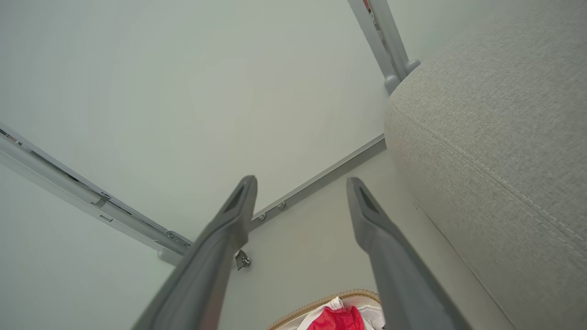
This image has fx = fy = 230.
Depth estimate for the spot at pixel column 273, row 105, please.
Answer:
About 649mm.
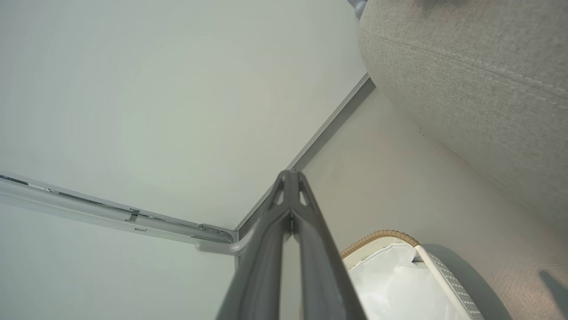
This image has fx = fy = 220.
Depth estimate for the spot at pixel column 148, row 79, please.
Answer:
About 550mm.
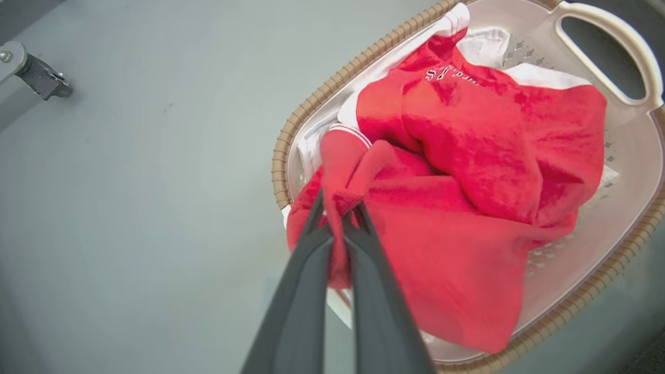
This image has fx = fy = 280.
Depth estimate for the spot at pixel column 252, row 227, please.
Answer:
About 324mm.
